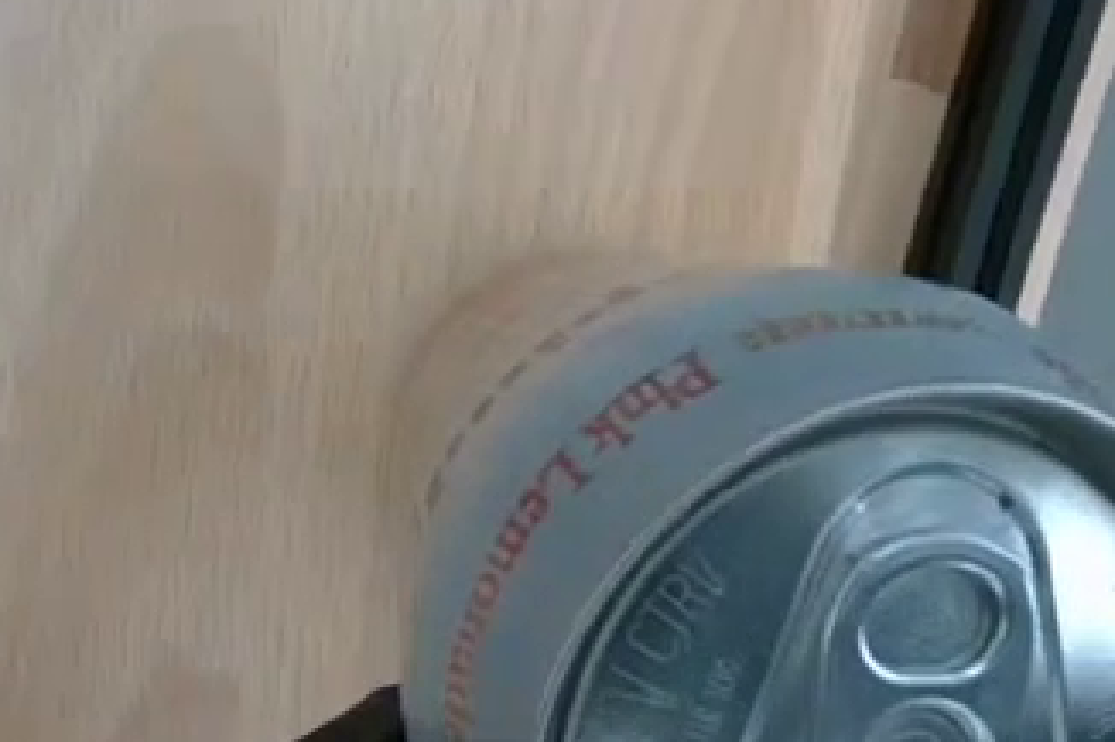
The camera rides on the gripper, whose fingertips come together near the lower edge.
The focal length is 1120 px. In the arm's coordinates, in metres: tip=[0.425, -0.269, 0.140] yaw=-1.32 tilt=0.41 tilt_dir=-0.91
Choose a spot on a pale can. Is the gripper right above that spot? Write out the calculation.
Pale can: at (795, 702)
Where the gripper would land: (793, 726)
Offset right in the picture ~ -0.014 m
Offset up in the picture ~ 0.014 m
Picture right, in the arm's axes = (cos(yaw), sin(yaw)) = (cos(-1.32), sin(-1.32)) = (0.248, -0.969)
Picture up, in the arm's axes = (-sin(yaw), cos(yaw)) = (0.969, 0.248)
Move = offset right * picture right + offset up * picture up = -0.014 * (0.248, -0.969) + 0.014 * (0.969, 0.248) = (0.010, 0.017) m
Goal = tip + move = (0.425, -0.269) + (0.010, 0.017) = (0.435, -0.252) m
Length of the move = sqrt(0.010**2 + 0.017**2) = 0.01972 m
Lined up (within 0.02 m)? 0.01972 < 0.02, so yes
